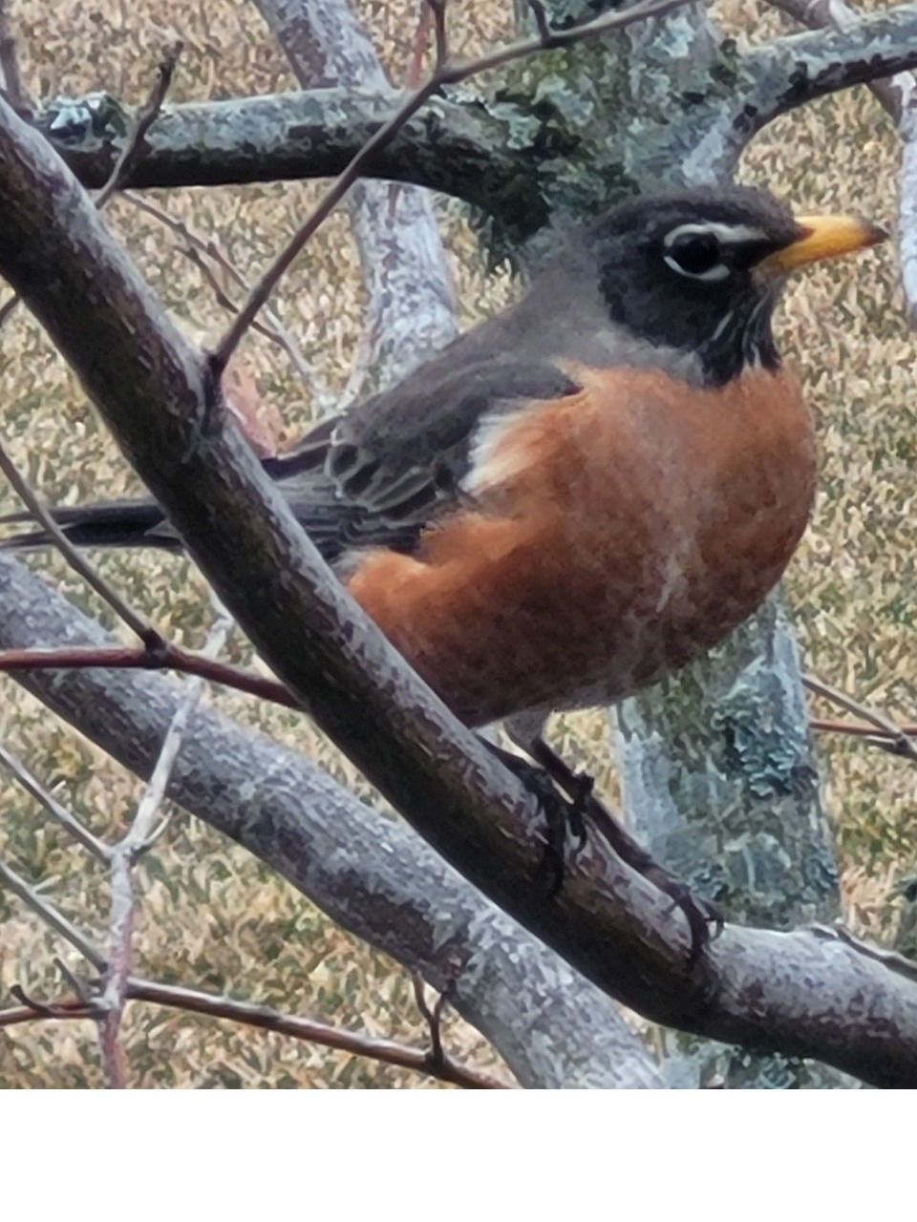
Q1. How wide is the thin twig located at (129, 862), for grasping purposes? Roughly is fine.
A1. Something like 4mm.

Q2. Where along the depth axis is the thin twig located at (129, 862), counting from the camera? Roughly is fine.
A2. It's 464mm away.

